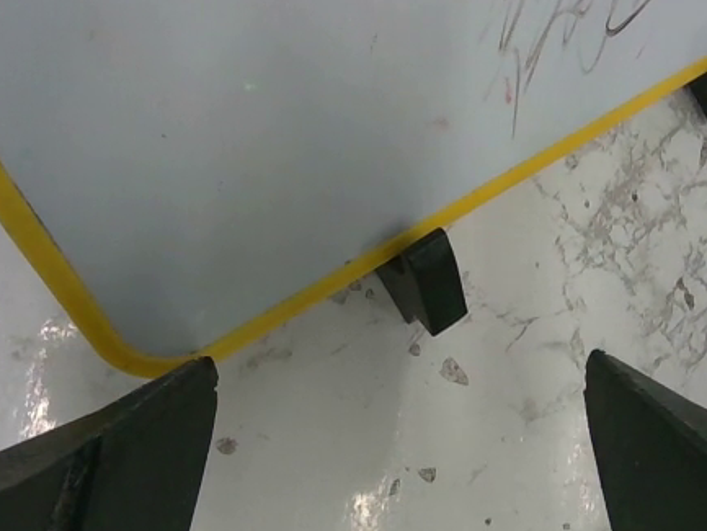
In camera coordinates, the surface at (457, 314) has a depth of 18.0 cm.
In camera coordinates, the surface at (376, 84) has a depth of 15.1 cm.
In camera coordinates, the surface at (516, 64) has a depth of 17.1 cm.
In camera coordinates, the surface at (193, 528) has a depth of 18.1 cm.
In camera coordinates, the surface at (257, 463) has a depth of 18.8 cm.
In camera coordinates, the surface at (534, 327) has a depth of 21.7 cm.
